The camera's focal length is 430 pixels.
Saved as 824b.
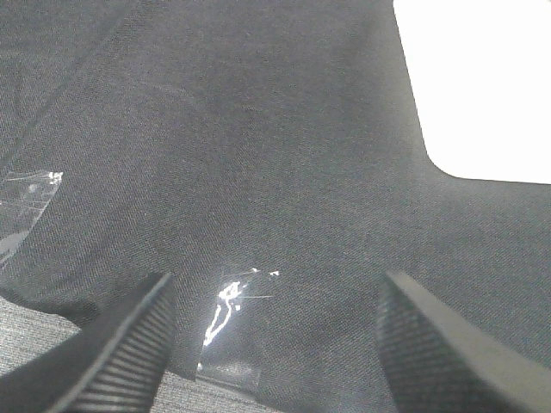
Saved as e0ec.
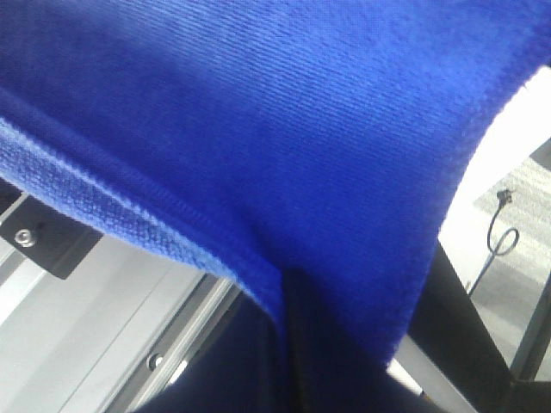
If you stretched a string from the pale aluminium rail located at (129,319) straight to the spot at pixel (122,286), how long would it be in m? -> Approximately 0.026 m.
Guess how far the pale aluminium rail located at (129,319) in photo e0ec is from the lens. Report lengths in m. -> Approximately 0.336 m.
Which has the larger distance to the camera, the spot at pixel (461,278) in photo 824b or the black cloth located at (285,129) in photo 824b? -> The black cloth located at (285,129) in photo 824b.
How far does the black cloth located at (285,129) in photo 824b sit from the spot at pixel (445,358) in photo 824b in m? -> Approximately 0.376 m.
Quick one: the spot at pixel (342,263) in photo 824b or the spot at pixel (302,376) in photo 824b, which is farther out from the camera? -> The spot at pixel (342,263) in photo 824b.
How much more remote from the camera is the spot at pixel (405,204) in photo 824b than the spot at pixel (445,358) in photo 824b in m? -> Approximately 0.325 m.
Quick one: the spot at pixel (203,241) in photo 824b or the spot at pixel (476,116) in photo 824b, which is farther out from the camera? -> The spot at pixel (476,116) in photo 824b.
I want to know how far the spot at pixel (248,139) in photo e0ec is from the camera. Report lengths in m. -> Approximately 0.118 m.
